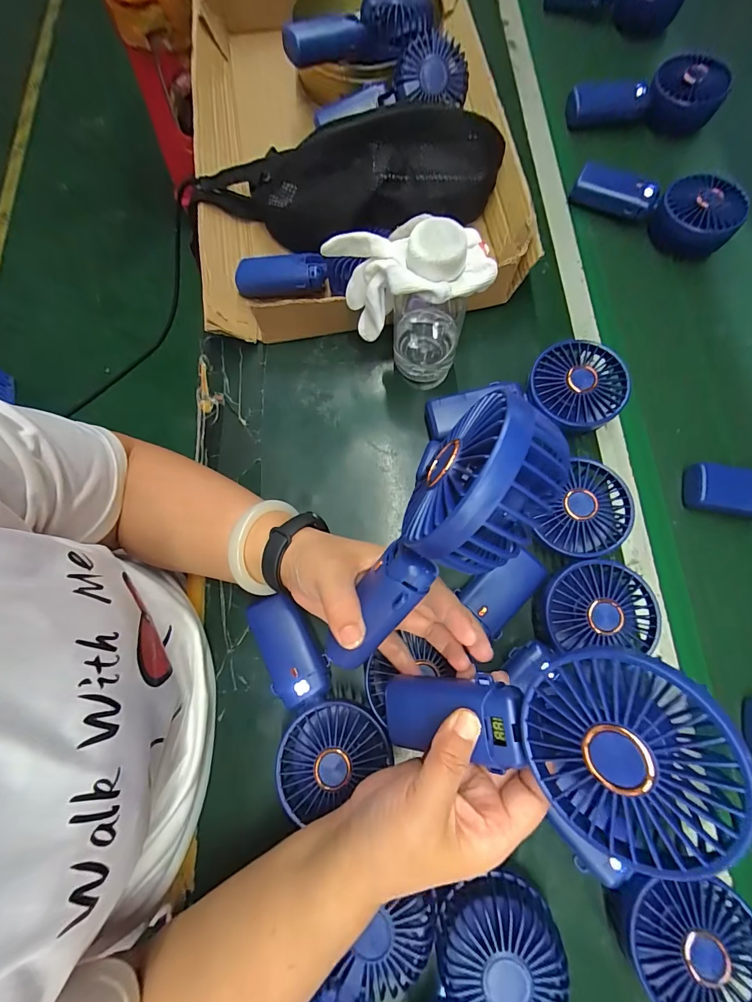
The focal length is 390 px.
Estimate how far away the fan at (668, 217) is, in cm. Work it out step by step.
Edges: (569, 201), (747, 218)
Actual size ≈ 20.9 cm
Size in the image = √((747 − 569)² + (218 − 201)²) = 179 px
Distance from the camera = focal length × actual size ÷ size in the image = 390 × 20.9 ÷ 179 = 45.5 cm
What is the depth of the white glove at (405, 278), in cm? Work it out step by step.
Edges: (344, 299), (480, 236)
Actual size ≈ 12.3 cm
Size in the image = √((480 − 344)² + (299 − 236)²) = 150 px
Distance from the camera = focal length × actual size ÷ size in the image = 390 × 12.3 ÷ 150 = 32.0 cm
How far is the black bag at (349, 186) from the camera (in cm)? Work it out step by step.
Edges: (195, 202), (505, 148)
Actual size ≈ 34.9 cm
Size in the image = √((505 − 195)² + (202 − 148)²) = 315 px
Distance from the camera = focal length × actual size ÷ size in the image = 390 × 34.9 ÷ 315 = 43.2 cm
